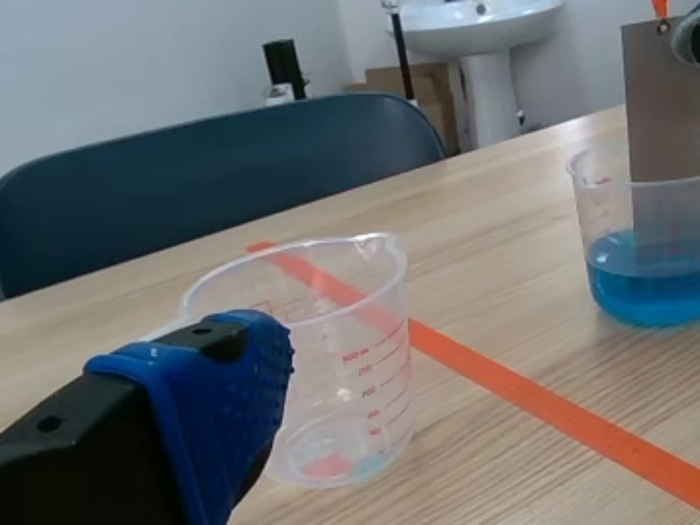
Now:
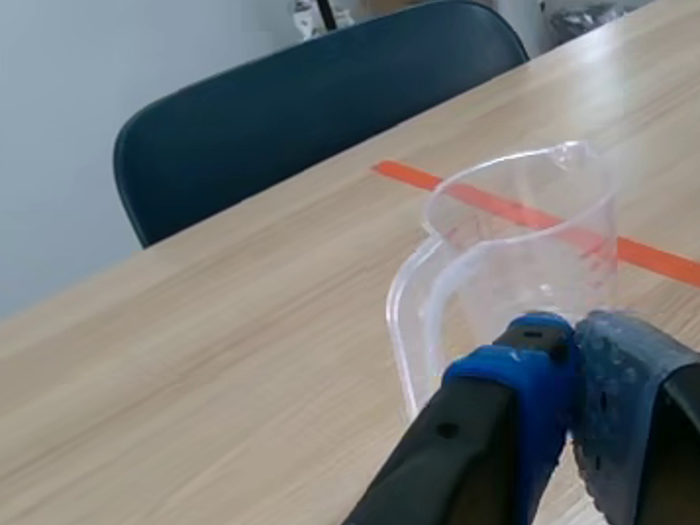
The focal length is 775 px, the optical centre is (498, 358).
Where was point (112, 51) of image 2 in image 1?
[85, 115]
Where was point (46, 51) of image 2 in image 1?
[16, 107]
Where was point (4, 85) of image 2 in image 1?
out of view
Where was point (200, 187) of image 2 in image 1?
[75, 249]
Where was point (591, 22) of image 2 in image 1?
hidden
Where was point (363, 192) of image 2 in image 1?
hidden
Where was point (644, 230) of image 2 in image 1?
[486, 338]
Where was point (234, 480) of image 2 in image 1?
out of view
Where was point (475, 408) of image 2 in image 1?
on the gripper
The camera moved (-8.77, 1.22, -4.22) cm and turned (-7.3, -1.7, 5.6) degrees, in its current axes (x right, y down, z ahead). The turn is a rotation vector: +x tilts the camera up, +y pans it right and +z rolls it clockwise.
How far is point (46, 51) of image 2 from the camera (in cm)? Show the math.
Same point in image 1: (16, 107)
Lens distortion: too large to triangulate
Depth ≈ 183.7 cm
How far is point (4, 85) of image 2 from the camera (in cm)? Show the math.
Same point in image 1: out of view, so can't triangulate
Depth ≈ 179.3 cm
